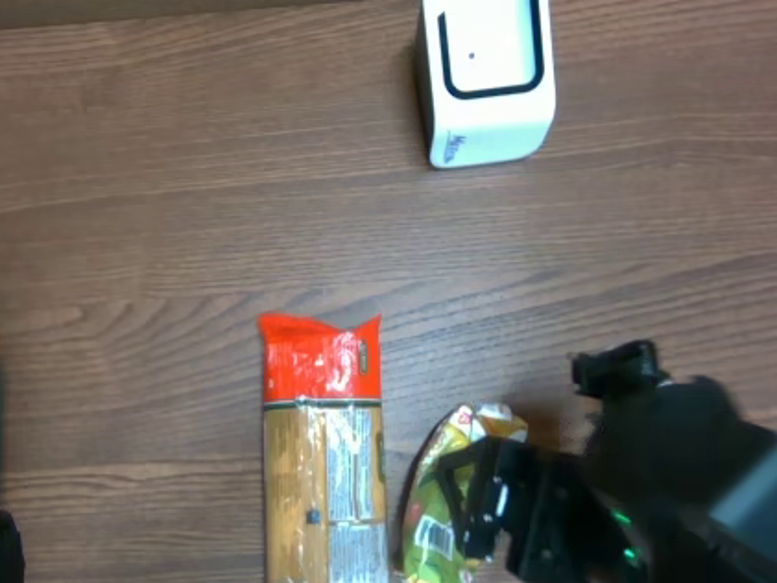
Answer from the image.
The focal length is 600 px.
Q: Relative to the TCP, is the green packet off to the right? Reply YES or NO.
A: YES
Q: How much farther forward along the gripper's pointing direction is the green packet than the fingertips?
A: Estimated 20.2 centimeters.
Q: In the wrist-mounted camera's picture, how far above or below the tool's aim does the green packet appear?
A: Go 22.8 centimeters down.
